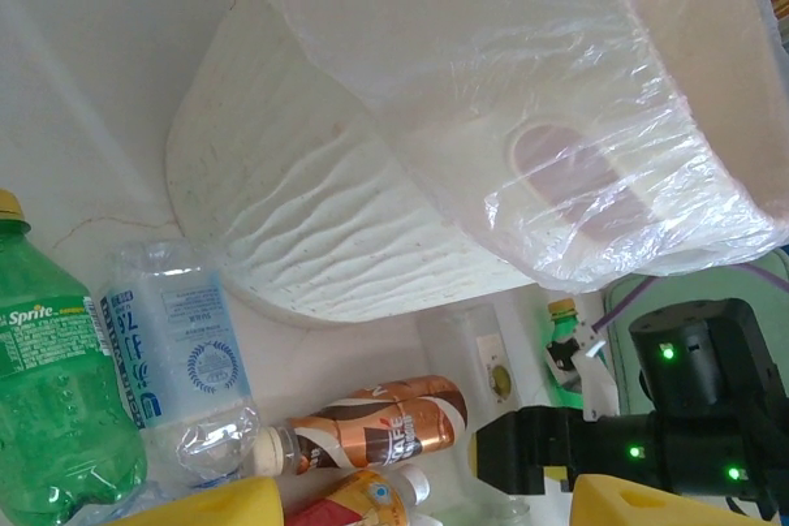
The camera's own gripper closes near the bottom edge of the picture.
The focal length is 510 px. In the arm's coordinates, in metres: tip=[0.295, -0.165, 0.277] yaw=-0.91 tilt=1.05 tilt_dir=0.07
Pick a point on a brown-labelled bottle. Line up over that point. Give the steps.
Brown-labelled bottle: pixel (395, 422)
Where the gripper would land: (116, 502)
Offset right in the image ≈ 0.165 m
Offset up in the image ≈ 0.051 m
Image right, in the arm's axes = (cos(yaw), sin(yaw)) = (cos(-0.91), sin(-0.91)) = (0.614, -0.790)
Image up, in the arm's axes = (-sin(yaw), cos(yaw)) = (0.790, 0.614)
Move = offset right × image right + offset up × image up = 0.165 × (0.614, -0.790) + 0.051 × (0.790, 0.614) = (0.142, -0.099) m
Goal = tip + move = (0.295, -0.165) + (0.142, -0.099) = (0.437, -0.264) m
Distance to move = √(0.142² + (-0.099)²) = 0.173 m
Already lined up (within 0.02 m)? 0.173 ≥ 0.02, so no
